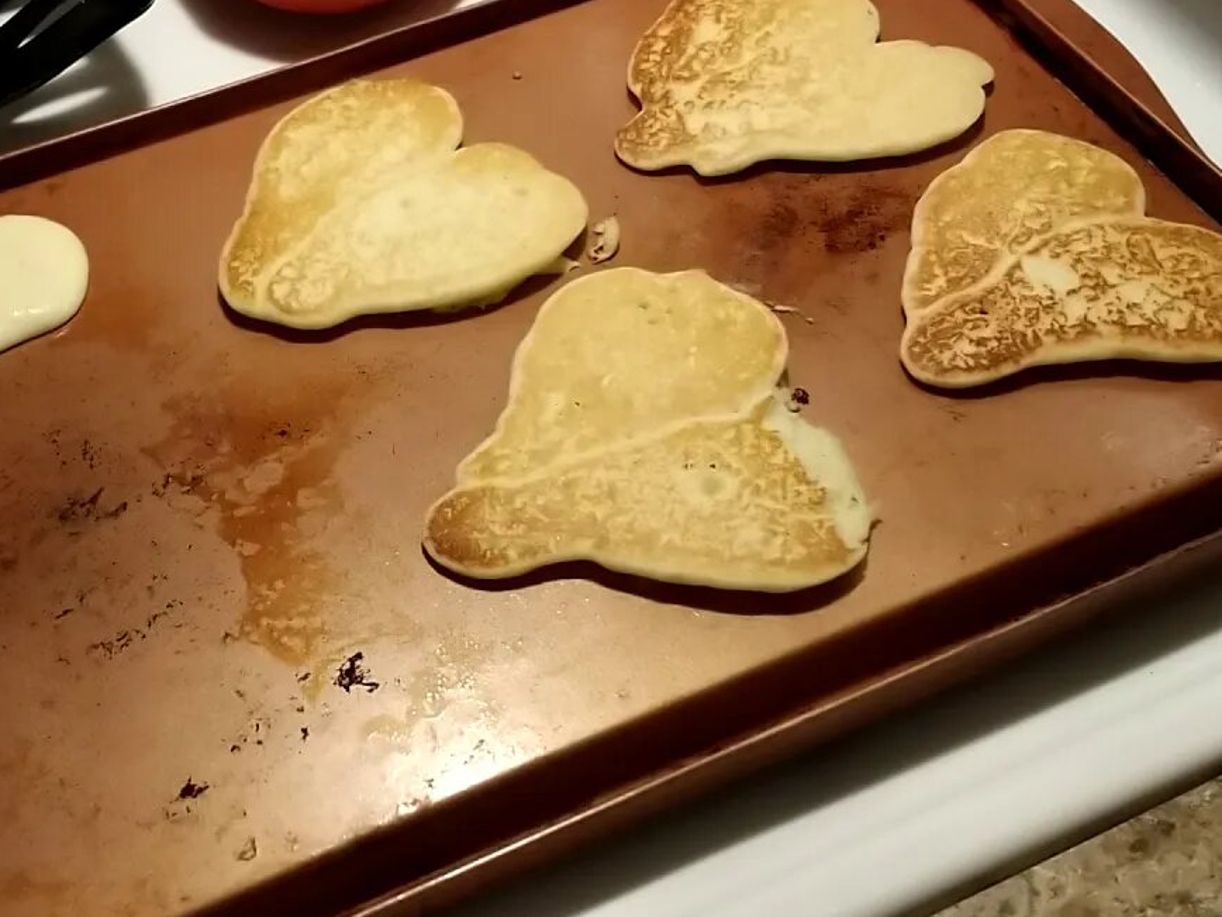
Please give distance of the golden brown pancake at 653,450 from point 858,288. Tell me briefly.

About 7.8 cm.

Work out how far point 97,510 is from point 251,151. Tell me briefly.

About 11.9 cm apart.

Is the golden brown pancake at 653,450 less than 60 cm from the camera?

Yes.

